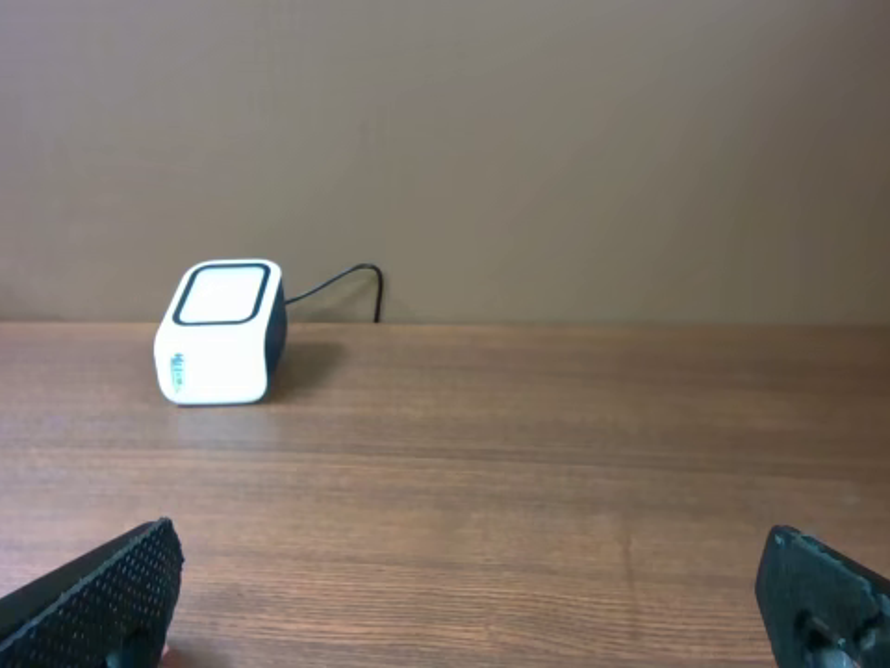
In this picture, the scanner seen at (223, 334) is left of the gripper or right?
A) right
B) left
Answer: B
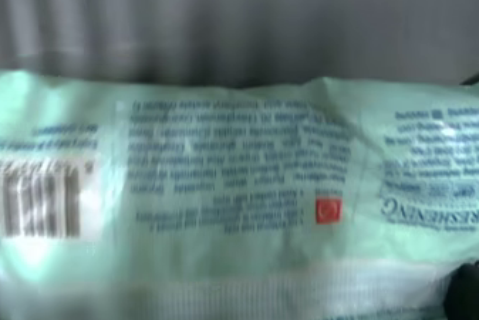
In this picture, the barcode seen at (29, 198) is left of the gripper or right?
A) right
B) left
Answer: B
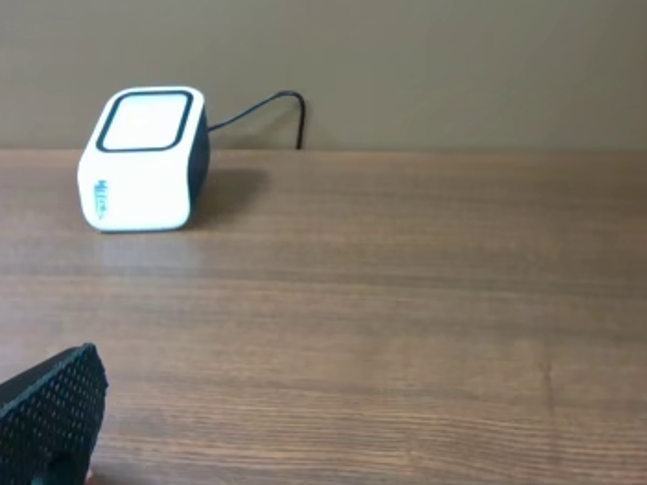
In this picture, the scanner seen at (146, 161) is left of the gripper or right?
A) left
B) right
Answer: A
